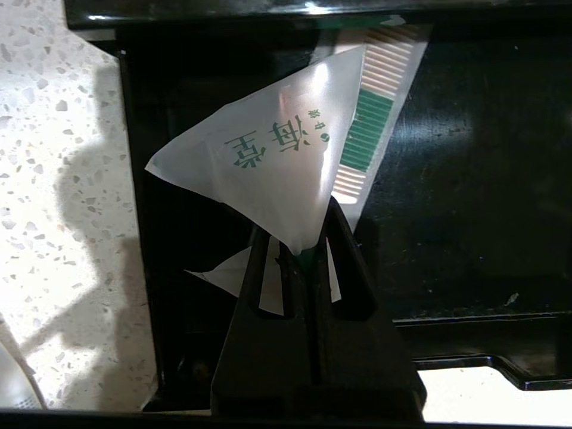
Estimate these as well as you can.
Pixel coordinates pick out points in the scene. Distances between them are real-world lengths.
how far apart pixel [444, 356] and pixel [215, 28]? 13.9 centimeters
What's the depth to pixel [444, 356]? 15.0 centimeters
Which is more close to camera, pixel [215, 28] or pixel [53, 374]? pixel [215, 28]
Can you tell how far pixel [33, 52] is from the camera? 15.3 centimeters
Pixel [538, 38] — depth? 15.0 centimeters
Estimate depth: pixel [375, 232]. 16.2 centimeters
